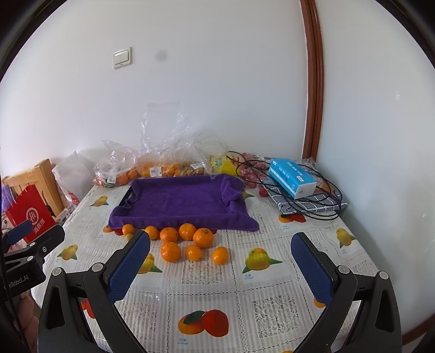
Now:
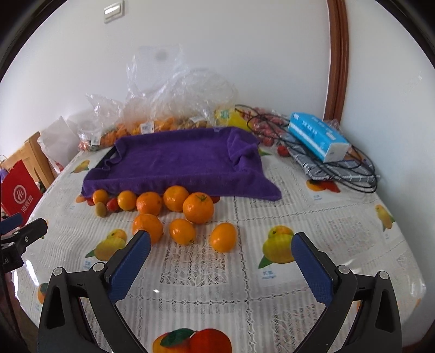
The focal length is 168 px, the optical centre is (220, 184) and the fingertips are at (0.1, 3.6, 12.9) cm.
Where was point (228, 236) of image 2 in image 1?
[223, 254]
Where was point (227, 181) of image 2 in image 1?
[221, 220]
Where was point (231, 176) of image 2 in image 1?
[223, 217]
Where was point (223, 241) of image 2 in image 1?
[220, 258]
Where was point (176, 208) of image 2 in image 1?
[188, 238]
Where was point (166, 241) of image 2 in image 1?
[183, 260]
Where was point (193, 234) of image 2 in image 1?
[201, 254]
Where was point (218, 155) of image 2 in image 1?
[214, 199]
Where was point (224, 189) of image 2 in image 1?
[219, 225]
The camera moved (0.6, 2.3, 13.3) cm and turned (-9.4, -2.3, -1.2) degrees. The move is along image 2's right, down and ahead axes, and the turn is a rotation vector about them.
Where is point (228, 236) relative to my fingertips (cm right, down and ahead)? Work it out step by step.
Same point in image 1: (223, 254)
Lens distortion: too large to triangulate
Estimated depth ~ 19.2 cm
Right of the camera ~ 0.9 cm
Down from the camera ~ 6.1 cm
From the fingertips = (right, down, depth) - fingertips = (0.9, 6.1, 19.2) - (0.1, 3.6, 12.9) = (0.8, 2.5, 6.3) cm
Between the fingers? no
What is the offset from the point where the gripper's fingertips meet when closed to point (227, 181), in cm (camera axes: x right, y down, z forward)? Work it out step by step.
Same point in image 1: (221, 220)
Lens distortion: small
With the camera's turn undone = (221, 220) rotated by (9.4, 2.3, 1.2) degrees = (227, 192)
Parallax in y = 192 - 181 = 11 px
Pixels from centre = 192 - 184 = 8 px
Depth = (focal length * move down - pixels from centre * move ahead) / parallax = (168 * 2.3 - 8 * 13.3) / 11 = (386.4 - 106.4) / 11 = 280 / 11 = 25.5 cm
Right of the camera = (x - centre x) * depth / focal length = (227 - 220) * 25.5 / 168 = 1.1 cm
Down from the camera = (y - centre y) * depth / focal length = (181 - 184) * 25.5 / 168 = -0.5 cm
From the fingertips = (right, down, depth) - fingertips = (1.1, -0.5, 25.5) - (0.1, 3.6, 12.9) = (1.0, -4.1, 12.6) cm
Between the fingers? no
